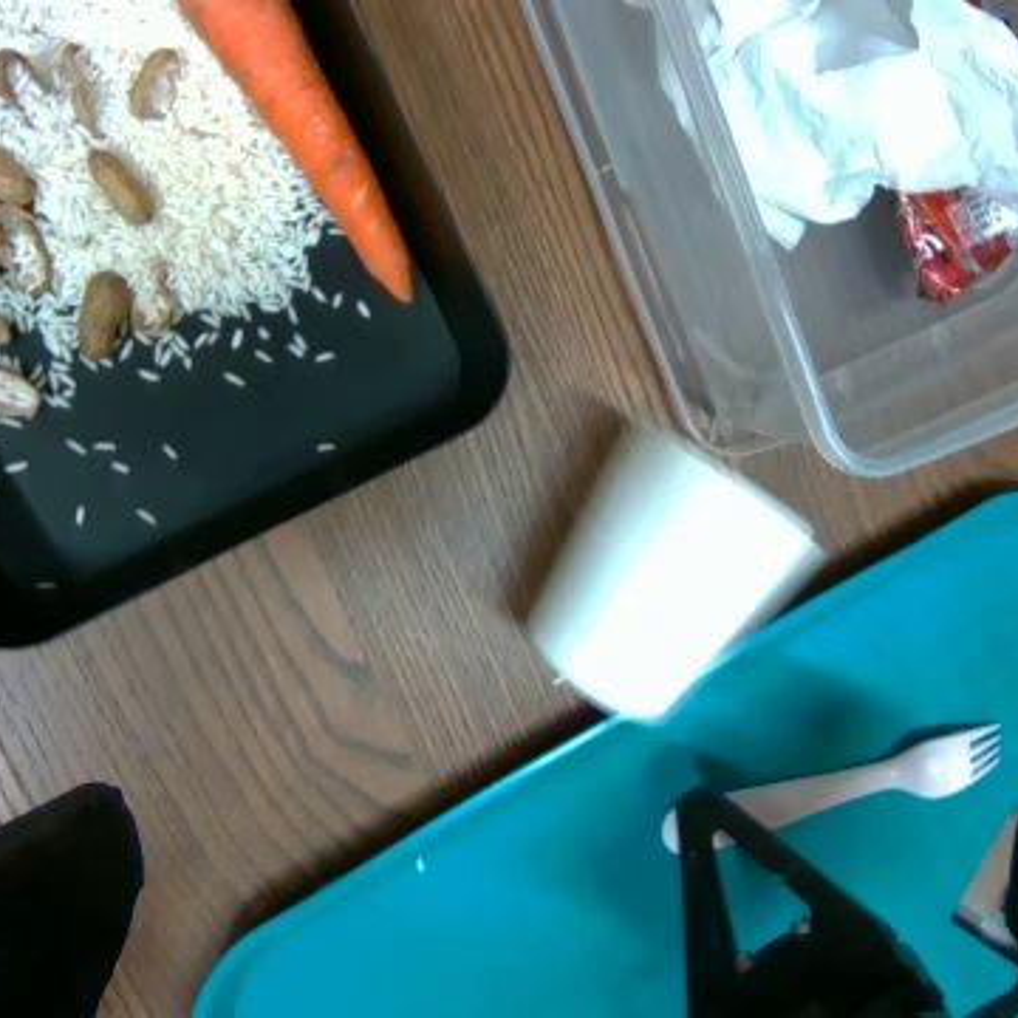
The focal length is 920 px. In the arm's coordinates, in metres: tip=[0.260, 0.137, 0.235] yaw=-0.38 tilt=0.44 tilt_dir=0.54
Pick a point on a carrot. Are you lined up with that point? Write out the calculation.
Carrot: pixel (270, 80)
Going straight down, the gripper lands at: (383, 532)
Gap right in the image ≈ -0.036 m
Gap up in the image ≈ 0.143 m
Image right, in the arm's axes = (cos(yaw), sin(yaw)) = (cos(-0.38), sin(-0.38)) = (0.929, -0.371)
Image up, in the arm's axes = (-sin(yaw), cos(yaw)) = (0.371, 0.929)
Move = gap right × image right + gap up × image up = -0.036 × (0.929, -0.371) + 0.143 × (0.371, 0.929) = (0.020, 0.146) m
Target = tip + move = (0.260, 0.137) + (0.020, 0.146) = (0.280, 0.283) m
Length of the move = √(0.020² + 0.146²) = 0.147 m
Lined up (within 0.02 m)? 0.147 ≥ 0.02, so no
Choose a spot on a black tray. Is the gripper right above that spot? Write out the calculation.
Black tray: pixel (287, 439)
Going straight down, the gripper lands at: (383, 532)
Gap right in the image ≈ -0.033 m
Gap up in the image ≈ 0.033 m
Image right, in the arm's axes = (cos(yaw), sin(yaw)) = (cos(-0.38), sin(-0.38)) = (0.929, -0.371)
Image up, in the arm's axes = (-sin(yaw), cos(yaw)) = (0.371, 0.929)
Move = gap right × image right + gap up × image up = -0.033 × (0.929, -0.371) + 0.033 × (0.371, 0.929) = (-0.018, 0.043) m
Target = tip + move = (0.260, 0.137) + (-0.018, 0.043) = (0.242, 0.180) m
Length of the move = √((-0.018)² + 0.043²) = 0.047 m
Lined up (within 0.02 m)? 0.047 ≥ 0.02, so no
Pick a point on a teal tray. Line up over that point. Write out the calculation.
Teal tray: pixel (507, 917)
Going straight down, the gripper lands at: (383, 532)
Gap right in the image ≈ 0.046 m
Gap up in the image ≈ -0.152 m
Image right, in the arm's axes = (cos(yaw), sin(yaw)) = (cos(-0.38), sin(-0.38)) = (0.929, -0.371)
Image up, in the arm's axes = (-sin(yaw), cos(yaw)) = (0.371, 0.929)
Move = gap right × image right + gap up × image up = 0.046 × (0.929, -0.371) + (-0.152) × (0.371, 0.929) = (-0.014, -0.158) m
Target = tip + move = (0.260, 0.137) + (-0.014, -0.158) = (0.246, -0.021) m
Length of the move = √((-0.014)² + (-0.158)²) = 0.159 m
Lined up before moving (within 0.02 m)? 0.159 ≥ 0.02, so no
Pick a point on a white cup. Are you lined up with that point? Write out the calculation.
White cup: pixel (691, 555)
Going straight down, the gripper lands at: (383, 532)
Gap right in the image ≈ 0.096 m
Gap up in the image ≈ -0.003 m
Image right, in the arm's axes = (cos(yaw), sin(yaw)) = (cos(-0.38), sin(-0.38)) = (0.929, -0.371)
Image up, in the arm's axes = (-sin(yaw), cos(yaw)) = (0.371, 0.929)
Move = gap right × image right + gap up × image up = 0.096 × (0.929, -0.371) + (-0.003) × (0.371, 0.929) = (0.088, -0.038) m
Target = tip + move = (0.260, 0.137) + (0.088, -0.038) = (0.348, 0.099) m
Length of the move = √(0.088² + (-0.038)²) = 0.096 m
Lined up (within 0.02 m)? 0.096 ≥ 0.02, so no
